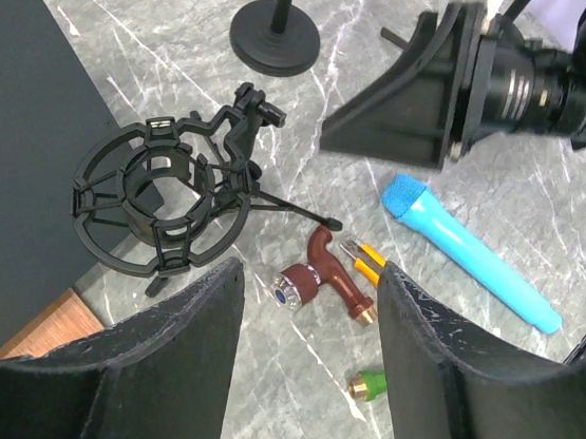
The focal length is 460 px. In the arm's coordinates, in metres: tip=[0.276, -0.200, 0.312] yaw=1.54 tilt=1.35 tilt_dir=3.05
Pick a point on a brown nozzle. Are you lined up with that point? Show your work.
Brown nozzle: at (298, 283)
Where the gripper would land if lowered vertically: (239, 373)
Error right in the picture ~ 0.043 m
Error up in the picture ~ 0.075 m
Picture right, in the arm's axes = (cos(yaw), sin(yaw)) = (cos(1.54), sin(1.54)) = (0.031, 1.000)
Picture up, in the arm's axes = (-sin(yaw), cos(yaw)) = (-1.000, 0.031)
Move = error right * picture right + error up * picture up = 0.043 * (0.031, 1.000) + 0.075 * (-1.000, 0.031) = (-0.074, 0.045) m
Goal = tip + move = (0.276, -0.200) + (-0.074, 0.045) = (0.202, -0.155) m
Distance to move = sqrt((-0.074)**2 + 0.045**2) = 0.087 m
Lined up (within 0.02 m)? 0.087 >= 0.02, so no
